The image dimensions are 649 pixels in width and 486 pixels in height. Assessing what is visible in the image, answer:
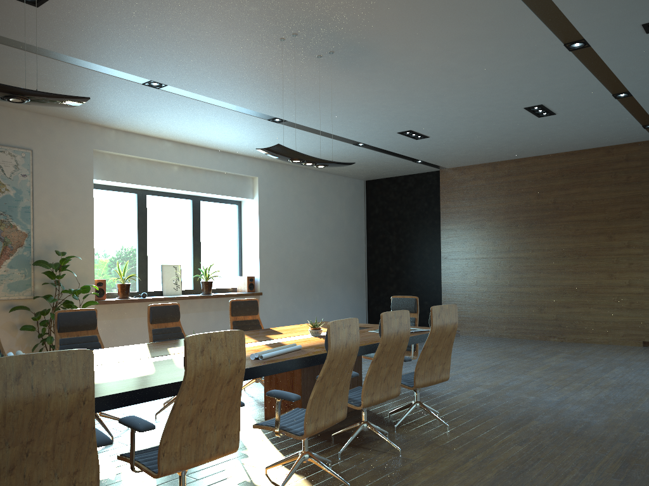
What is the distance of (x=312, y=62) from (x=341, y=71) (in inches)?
16.8

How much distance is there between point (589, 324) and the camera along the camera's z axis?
10.7m

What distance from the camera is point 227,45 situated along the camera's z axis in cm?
560

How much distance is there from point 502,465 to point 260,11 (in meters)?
4.20

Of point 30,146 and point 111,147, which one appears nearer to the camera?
point 30,146

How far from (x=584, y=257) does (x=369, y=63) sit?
673 centimetres

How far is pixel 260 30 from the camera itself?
17.3 ft

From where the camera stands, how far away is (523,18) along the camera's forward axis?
5.09m

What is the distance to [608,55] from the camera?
19.7ft

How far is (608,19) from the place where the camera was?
5145 mm

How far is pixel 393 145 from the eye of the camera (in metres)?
10.2

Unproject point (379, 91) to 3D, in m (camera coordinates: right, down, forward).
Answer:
(0.69, -2.25, 7.10)

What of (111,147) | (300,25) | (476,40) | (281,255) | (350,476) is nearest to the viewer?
(350,476)

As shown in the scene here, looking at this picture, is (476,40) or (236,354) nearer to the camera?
(236,354)

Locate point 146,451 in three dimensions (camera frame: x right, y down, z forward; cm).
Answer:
(-101, 104, 319)

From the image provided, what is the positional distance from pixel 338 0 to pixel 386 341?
2.87 metres

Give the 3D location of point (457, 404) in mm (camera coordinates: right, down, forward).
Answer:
(1425, 1446, 5998)

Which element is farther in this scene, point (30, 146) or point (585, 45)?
point (30, 146)

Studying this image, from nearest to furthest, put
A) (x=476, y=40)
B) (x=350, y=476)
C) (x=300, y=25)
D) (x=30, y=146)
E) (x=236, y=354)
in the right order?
(x=236, y=354) → (x=350, y=476) → (x=300, y=25) → (x=476, y=40) → (x=30, y=146)

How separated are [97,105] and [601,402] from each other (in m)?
7.15

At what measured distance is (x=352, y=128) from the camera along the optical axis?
8901mm

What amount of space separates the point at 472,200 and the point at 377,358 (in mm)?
8669

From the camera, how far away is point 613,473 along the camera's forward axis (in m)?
3.91
